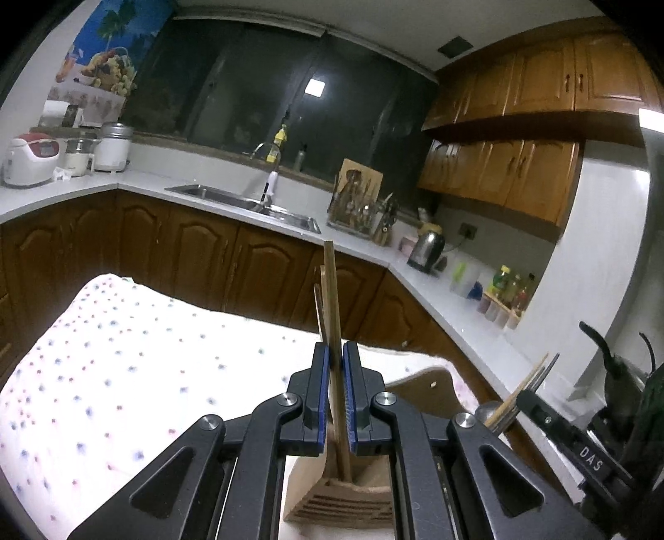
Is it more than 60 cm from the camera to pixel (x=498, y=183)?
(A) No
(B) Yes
B
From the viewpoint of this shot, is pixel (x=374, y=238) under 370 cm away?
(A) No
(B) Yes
B
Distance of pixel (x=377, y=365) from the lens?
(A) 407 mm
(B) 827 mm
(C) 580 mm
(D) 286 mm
A
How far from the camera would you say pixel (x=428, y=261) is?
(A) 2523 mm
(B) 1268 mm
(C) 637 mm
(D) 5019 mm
B
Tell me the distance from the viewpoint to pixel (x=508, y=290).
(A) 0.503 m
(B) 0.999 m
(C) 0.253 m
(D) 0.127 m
B
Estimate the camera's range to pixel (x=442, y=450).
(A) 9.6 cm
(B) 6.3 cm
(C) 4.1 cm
B
